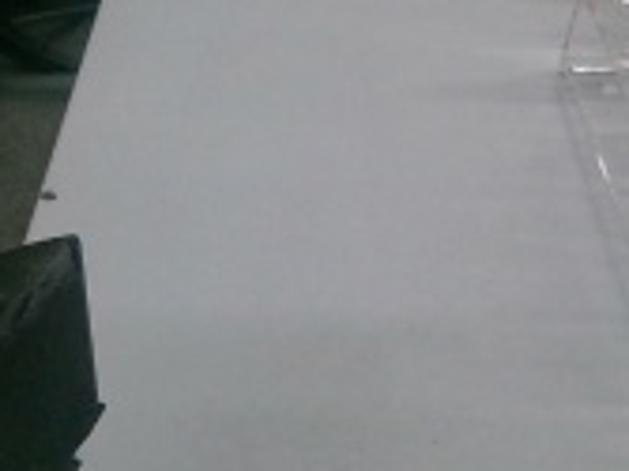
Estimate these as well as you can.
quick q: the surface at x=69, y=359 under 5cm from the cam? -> No
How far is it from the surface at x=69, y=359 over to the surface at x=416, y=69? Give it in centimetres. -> 20.3cm
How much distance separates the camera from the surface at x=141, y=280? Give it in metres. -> 0.205m
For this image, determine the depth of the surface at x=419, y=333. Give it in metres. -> 0.193m
